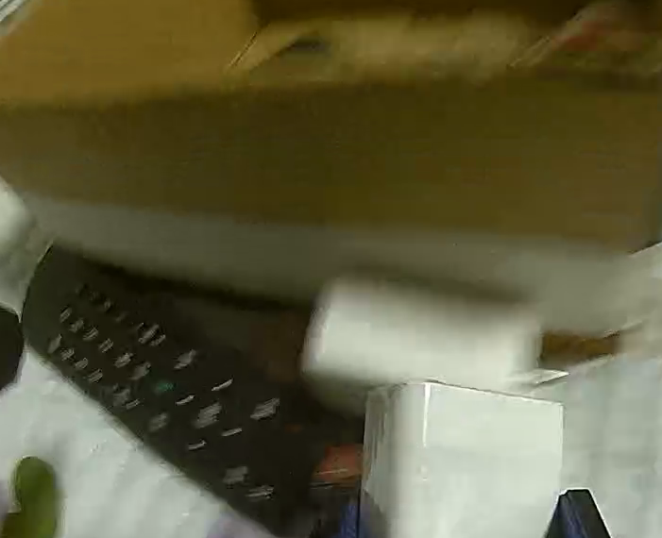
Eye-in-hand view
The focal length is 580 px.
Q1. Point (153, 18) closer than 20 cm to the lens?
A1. no

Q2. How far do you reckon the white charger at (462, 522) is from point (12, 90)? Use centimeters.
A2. ~23 cm

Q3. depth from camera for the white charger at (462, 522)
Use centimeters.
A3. ~10 cm

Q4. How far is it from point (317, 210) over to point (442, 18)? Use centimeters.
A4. ~19 cm

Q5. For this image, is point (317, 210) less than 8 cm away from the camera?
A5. no

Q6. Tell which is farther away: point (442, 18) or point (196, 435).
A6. point (442, 18)

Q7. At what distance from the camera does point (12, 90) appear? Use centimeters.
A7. ~21 cm

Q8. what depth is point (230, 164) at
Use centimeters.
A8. ~15 cm

